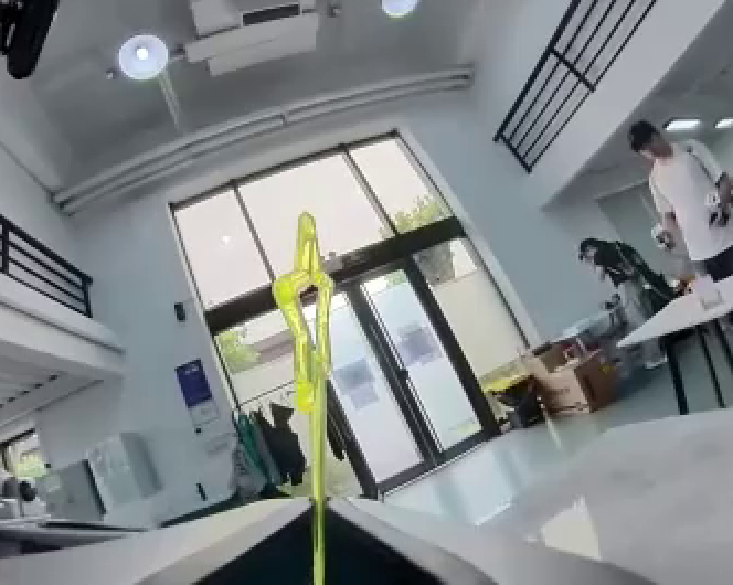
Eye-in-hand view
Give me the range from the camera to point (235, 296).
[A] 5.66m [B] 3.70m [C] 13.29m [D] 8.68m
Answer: [B]
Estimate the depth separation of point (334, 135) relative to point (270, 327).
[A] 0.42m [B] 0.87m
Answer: [B]
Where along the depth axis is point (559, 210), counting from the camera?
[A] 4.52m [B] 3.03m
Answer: [A]
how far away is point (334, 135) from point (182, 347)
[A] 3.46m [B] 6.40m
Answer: [A]
